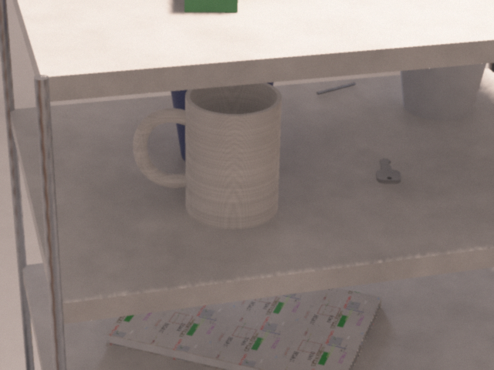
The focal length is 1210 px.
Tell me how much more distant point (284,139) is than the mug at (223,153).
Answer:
roughly 15.6 cm
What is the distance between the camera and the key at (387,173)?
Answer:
roughly 91.5 cm
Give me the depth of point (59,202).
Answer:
roughly 87.1 cm
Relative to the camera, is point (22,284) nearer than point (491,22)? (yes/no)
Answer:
no
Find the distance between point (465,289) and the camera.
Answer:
roughly 106.3 cm
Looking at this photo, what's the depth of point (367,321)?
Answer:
roughly 99.7 cm
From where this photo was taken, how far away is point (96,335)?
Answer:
roughly 99.0 cm
